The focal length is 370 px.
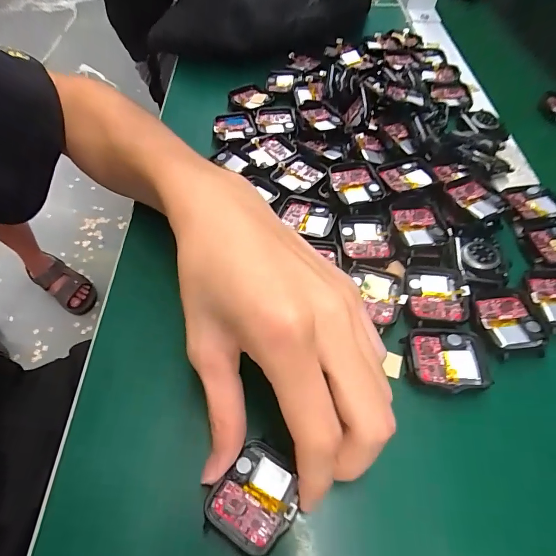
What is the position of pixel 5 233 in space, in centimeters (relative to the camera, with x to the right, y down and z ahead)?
(-75.6, -12.0, 100.0)

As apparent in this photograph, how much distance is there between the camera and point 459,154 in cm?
31.9

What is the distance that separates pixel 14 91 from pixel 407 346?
337 mm

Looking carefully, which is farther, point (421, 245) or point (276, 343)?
point (421, 245)

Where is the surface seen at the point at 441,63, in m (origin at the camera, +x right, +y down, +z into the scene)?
(0.179, -0.234, 0.427)

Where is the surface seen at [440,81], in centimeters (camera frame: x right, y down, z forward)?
(17.0, -20.5, 40.7)

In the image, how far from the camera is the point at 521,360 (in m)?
0.218

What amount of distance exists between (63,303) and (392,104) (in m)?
1.031

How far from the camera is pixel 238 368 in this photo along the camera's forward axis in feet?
0.583

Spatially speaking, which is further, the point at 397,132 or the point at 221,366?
the point at 397,132

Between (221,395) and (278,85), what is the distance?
350 mm

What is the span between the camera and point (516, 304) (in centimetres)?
23.9

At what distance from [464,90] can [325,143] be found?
0.558 feet

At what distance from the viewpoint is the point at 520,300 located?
0.789ft

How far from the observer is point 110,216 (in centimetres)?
134.5

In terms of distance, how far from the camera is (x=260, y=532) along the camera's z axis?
159 millimetres

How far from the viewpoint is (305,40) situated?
1.417 feet

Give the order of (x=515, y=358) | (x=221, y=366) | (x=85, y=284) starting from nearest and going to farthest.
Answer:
(x=221, y=366) < (x=515, y=358) < (x=85, y=284)

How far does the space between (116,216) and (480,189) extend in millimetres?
1300

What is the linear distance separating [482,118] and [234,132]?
0.232 metres

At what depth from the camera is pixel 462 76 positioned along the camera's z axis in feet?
1.343

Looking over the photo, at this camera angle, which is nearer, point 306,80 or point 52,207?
point 306,80

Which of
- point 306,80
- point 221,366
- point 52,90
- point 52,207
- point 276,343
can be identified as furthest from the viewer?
point 52,207
